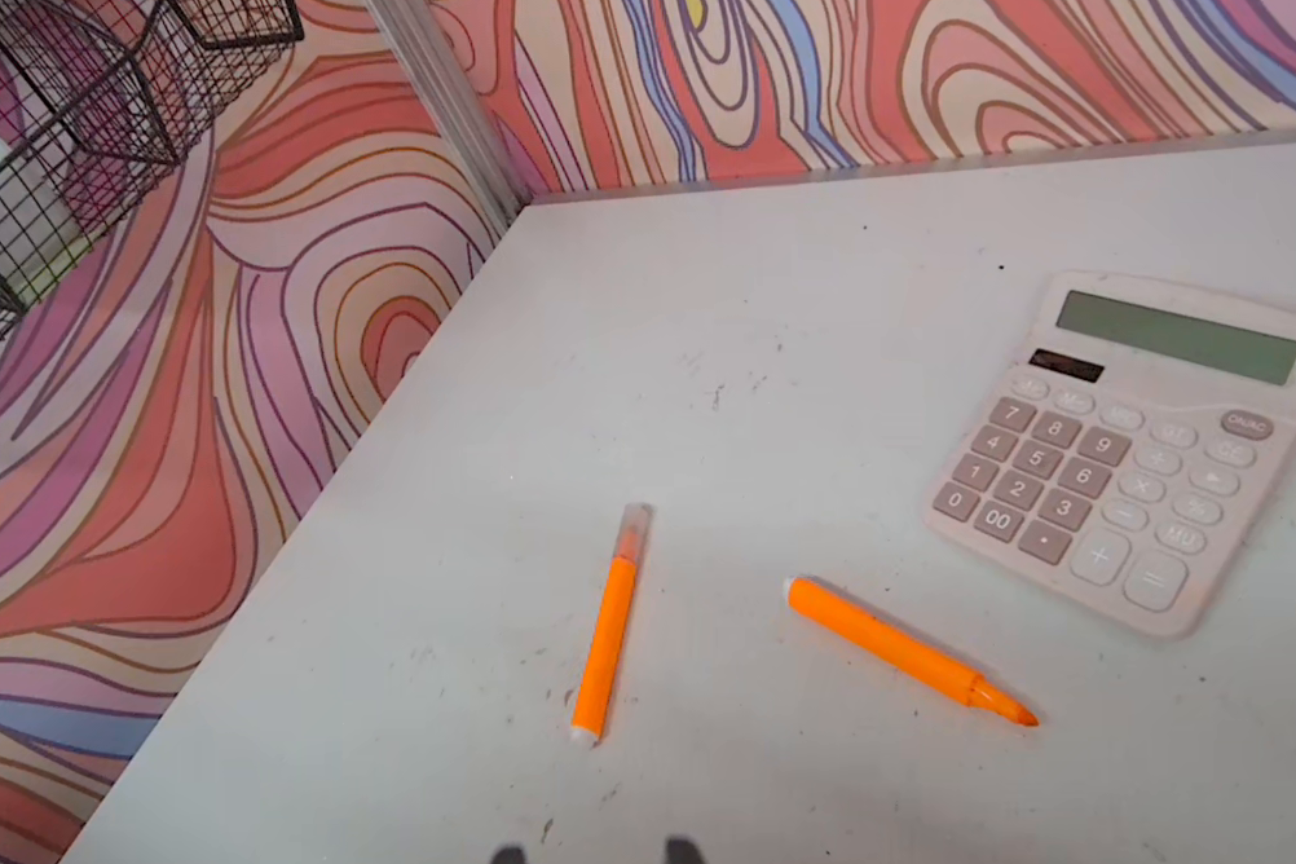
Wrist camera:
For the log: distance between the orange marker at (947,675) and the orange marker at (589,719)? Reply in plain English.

About 17.0 centimeters, straight-line.

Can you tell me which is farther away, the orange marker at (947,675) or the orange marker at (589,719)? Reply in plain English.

Farther: the orange marker at (589,719)

